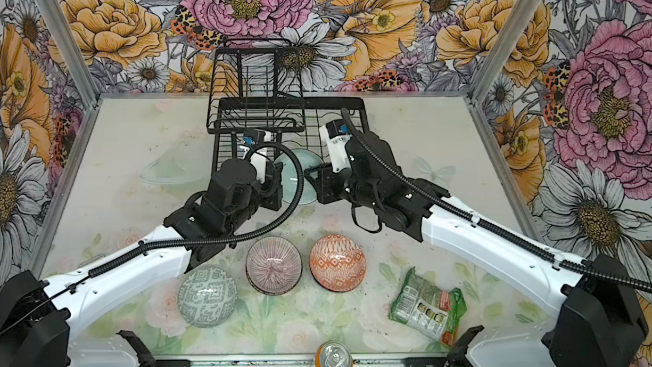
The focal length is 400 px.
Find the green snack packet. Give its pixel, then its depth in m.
(437, 312), 0.801 m
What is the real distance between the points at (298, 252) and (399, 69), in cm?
66.8
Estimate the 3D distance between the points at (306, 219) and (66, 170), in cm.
67.8
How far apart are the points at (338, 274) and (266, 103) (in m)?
0.411
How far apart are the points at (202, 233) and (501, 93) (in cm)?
99.3
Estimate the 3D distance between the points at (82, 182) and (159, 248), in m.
0.612
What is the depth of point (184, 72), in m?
1.221
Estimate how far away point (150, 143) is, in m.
1.119
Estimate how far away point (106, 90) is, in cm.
126.7
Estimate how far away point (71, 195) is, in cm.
101.6
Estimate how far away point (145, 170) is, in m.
1.069
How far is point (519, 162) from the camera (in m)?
1.087
